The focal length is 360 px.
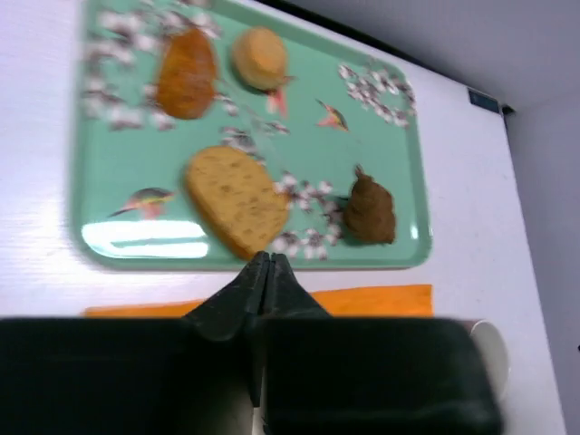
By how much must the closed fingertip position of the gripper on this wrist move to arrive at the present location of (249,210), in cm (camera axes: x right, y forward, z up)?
(-2.7, 19.6, 2.7)

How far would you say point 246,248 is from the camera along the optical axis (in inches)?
13.23

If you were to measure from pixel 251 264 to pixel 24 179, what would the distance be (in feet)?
0.830

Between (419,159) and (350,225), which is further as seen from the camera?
(419,159)

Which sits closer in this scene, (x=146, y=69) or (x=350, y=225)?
(x=146, y=69)

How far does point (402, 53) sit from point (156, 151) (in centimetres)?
44.8

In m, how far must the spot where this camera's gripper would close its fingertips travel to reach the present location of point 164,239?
0.206

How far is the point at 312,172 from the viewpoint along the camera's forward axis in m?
0.428

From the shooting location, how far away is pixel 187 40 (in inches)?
13.51

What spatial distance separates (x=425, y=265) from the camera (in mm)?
501

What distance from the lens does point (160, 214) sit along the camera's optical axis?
12.97 inches

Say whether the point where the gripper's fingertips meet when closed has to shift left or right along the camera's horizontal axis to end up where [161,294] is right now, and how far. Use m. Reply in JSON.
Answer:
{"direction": "left", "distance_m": 0.104}

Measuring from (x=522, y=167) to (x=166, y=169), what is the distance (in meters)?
0.727

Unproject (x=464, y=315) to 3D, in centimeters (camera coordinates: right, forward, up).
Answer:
(27.0, 52.5, -14.1)

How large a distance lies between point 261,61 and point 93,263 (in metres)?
0.257

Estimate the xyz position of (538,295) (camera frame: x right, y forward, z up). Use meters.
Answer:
(0.491, 0.675, -0.144)

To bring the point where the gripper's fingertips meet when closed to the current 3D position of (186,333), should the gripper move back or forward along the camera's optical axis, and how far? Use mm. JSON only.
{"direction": "back", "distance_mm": 109}

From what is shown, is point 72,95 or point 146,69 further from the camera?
point 146,69

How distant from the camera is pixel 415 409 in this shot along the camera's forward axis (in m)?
0.030

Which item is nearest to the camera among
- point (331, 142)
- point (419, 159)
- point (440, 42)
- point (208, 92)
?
point (208, 92)

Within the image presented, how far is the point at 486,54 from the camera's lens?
599 millimetres

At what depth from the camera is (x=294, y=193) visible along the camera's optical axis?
40.9 cm

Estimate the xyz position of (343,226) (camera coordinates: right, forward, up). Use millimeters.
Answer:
(74, 437, -6)

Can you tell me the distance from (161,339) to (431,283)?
52.2cm

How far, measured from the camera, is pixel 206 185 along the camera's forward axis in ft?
1.080

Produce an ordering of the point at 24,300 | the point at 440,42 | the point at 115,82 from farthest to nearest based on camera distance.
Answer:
the point at 440,42
the point at 115,82
the point at 24,300

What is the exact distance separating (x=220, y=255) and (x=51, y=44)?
0.240 metres
